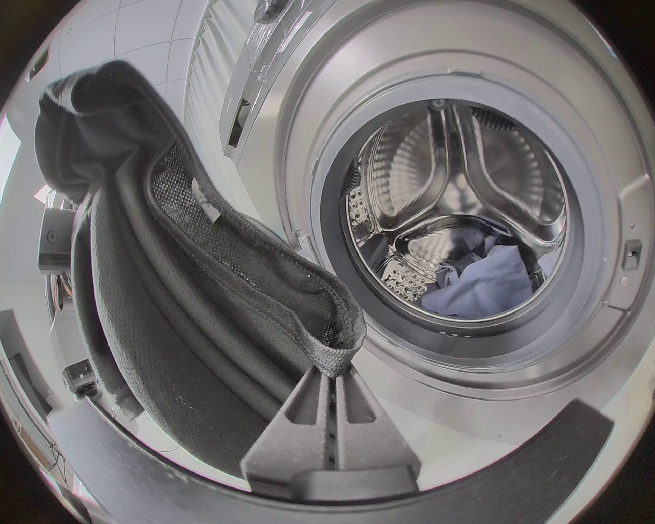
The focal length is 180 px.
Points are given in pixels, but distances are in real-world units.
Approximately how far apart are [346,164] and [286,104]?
0.322 feet

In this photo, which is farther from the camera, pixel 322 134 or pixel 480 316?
pixel 480 316

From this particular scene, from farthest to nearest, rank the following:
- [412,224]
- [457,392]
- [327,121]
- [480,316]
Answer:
1. [412,224]
2. [480,316]
3. [457,392]
4. [327,121]

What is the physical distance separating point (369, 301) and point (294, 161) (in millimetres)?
247

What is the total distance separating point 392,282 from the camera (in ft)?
1.548

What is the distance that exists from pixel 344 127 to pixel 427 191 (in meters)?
0.311

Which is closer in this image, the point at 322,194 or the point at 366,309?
the point at 322,194

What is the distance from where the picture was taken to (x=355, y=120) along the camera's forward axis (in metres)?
0.124

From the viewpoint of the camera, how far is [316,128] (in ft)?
0.539

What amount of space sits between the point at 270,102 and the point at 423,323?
39.3 cm

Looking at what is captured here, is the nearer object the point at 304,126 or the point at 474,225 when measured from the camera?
the point at 304,126

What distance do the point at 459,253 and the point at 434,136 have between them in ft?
0.989

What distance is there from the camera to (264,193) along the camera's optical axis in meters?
0.288

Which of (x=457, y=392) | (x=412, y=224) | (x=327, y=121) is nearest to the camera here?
(x=327, y=121)

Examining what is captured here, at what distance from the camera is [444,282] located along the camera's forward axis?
1.082 feet

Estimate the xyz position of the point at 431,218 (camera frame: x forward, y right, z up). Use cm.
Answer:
(39.0, 25.3, 10.6)

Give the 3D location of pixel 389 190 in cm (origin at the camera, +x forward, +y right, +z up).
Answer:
(45.3, 17.0, 19.7)

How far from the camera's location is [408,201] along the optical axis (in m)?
0.415

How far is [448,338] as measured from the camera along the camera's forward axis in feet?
0.747

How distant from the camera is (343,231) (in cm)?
29.5

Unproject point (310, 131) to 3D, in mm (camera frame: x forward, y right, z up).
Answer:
(171, -19, 146)

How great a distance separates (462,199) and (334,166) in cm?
31.5

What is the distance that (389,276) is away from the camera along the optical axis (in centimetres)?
48.3
